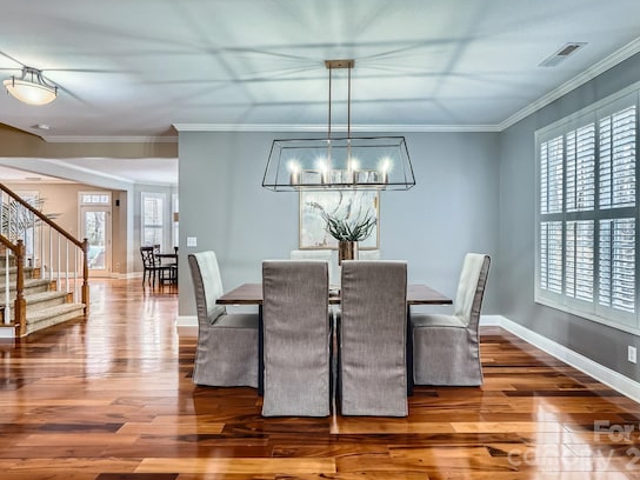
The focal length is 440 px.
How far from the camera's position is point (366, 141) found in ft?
17.7

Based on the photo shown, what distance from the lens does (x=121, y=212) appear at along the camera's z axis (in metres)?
11.4

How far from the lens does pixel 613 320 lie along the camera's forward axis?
124 inches

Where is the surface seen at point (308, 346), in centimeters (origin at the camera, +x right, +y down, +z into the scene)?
(-7, 66, 272)

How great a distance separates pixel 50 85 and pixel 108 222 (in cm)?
817

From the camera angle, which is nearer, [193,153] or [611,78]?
[611,78]

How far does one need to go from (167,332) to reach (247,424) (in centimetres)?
288

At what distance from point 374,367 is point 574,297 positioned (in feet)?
6.89

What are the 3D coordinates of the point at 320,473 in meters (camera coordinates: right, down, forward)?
(0.00, 1.11, 2.10)

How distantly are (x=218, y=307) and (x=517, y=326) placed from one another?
3.29 m

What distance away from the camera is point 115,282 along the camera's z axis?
35.2 feet

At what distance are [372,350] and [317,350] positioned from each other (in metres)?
0.34

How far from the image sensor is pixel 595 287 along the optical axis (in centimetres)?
337

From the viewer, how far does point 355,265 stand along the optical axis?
2.62 meters

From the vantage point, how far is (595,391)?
3.12m

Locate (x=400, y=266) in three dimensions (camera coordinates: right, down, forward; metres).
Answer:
(0.48, 0.16, 2.60)

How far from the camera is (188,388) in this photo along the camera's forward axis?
3301 millimetres

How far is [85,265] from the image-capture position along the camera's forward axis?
6.64 metres

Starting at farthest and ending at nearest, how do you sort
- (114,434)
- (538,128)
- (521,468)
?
1. (538,128)
2. (114,434)
3. (521,468)

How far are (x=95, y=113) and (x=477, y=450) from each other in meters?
4.89

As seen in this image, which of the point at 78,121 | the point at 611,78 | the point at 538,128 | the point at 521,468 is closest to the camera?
the point at 521,468

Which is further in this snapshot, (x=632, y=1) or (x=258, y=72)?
(x=258, y=72)

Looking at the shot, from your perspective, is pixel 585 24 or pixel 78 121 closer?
pixel 585 24
